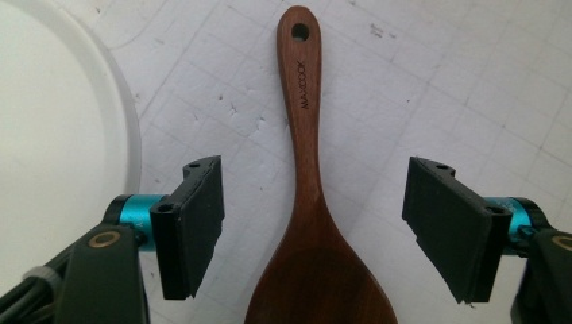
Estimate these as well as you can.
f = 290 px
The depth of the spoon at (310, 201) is 14.0 centimetres.
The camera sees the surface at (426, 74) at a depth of 16.3 centimetres.
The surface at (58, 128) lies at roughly 14.2 centimetres from the camera.
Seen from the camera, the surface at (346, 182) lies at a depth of 15.4 centimetres.
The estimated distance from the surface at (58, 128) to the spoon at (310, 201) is 12.8 centimetres.
